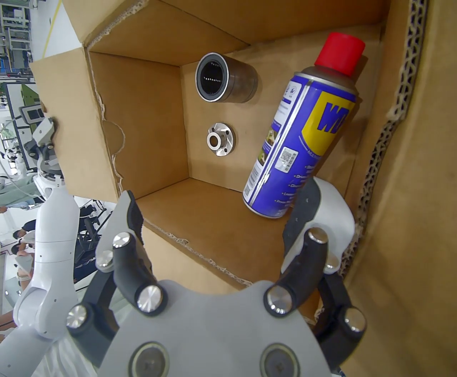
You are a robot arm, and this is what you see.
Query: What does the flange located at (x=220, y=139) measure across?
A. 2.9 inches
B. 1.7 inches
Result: B
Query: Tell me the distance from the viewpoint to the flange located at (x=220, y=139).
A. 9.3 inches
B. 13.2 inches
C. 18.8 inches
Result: A
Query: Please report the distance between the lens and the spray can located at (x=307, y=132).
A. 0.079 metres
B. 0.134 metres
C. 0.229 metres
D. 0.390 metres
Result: B
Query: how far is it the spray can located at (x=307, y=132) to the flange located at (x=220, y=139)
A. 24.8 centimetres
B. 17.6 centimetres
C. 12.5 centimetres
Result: C
